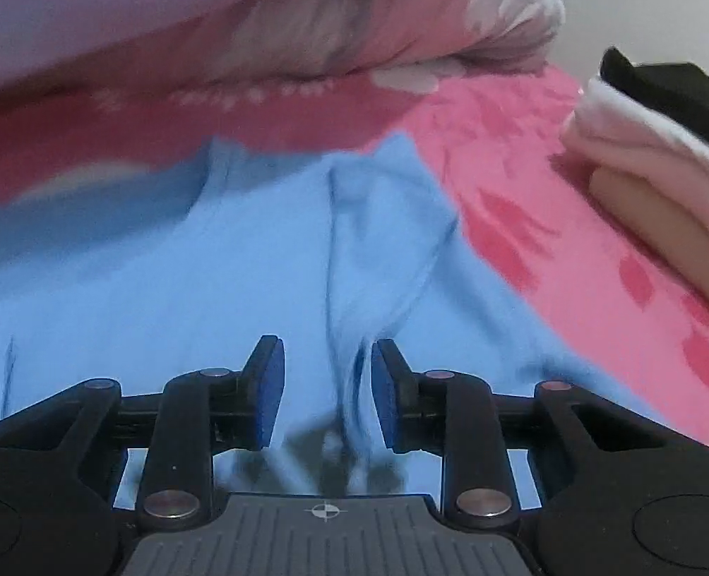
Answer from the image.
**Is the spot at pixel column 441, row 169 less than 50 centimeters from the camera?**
Yes

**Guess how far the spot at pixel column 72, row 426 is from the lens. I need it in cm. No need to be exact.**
8 centimeters or so.

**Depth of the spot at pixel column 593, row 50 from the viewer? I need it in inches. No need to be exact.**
About 52 inches from the camera.

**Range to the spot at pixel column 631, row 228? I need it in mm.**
Roughly 414 millimeters from the viewpoint.

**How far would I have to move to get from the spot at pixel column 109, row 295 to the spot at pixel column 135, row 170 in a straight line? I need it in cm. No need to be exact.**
10 centimeters

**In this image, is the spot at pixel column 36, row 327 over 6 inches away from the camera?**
Yes

